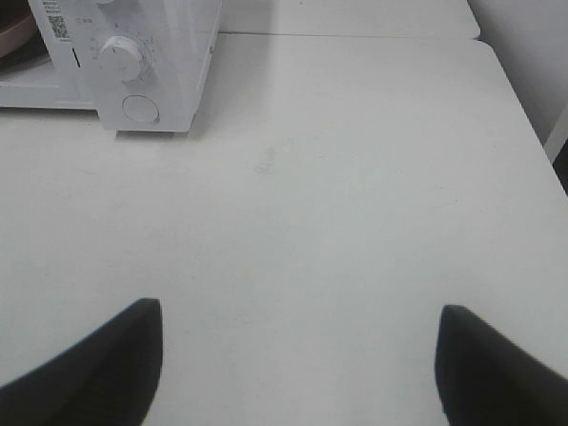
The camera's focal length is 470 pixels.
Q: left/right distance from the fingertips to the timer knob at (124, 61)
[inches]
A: Maybe 6 inches left.
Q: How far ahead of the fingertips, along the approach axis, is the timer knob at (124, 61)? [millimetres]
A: 359 millimetres along the approach axis.
